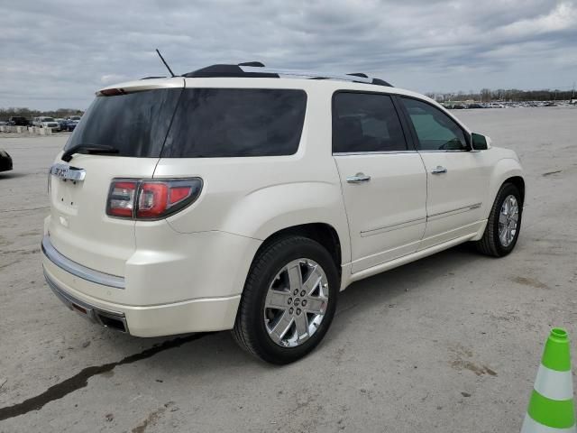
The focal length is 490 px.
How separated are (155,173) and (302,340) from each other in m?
1.46

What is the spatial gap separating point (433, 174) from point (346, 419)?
2321 millimetres

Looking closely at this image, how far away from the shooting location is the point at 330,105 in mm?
3496

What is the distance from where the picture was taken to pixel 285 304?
10.2 feet

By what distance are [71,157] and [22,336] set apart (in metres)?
1.48

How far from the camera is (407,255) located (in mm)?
4145

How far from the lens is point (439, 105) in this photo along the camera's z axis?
4.62 meters

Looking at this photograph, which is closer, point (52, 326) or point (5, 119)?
point (52, 326)

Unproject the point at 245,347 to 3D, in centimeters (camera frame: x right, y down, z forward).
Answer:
(-27, 82, 306)

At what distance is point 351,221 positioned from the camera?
3.49 m

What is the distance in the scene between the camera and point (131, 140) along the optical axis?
2830 mm

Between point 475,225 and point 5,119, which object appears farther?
point 5,119

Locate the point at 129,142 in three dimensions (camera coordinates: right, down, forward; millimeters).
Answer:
(-915, -422, 2830)

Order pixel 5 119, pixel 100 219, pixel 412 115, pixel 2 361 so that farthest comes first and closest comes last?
pixel 5 119 → pixel 412 115 → pixel 2 361 → pixel 100 219

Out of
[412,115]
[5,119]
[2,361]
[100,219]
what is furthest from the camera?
[5,119]

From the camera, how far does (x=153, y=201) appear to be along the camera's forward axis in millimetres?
2600

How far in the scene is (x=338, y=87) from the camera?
362 cm

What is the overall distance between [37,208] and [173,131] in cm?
671

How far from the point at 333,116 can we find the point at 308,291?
1.25 metres

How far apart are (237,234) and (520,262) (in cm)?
364

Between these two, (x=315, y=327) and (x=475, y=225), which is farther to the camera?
(x=475, y=225)

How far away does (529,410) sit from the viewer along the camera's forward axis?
2039mm

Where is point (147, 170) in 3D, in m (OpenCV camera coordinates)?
(-0.75, -0.24, 2.63)
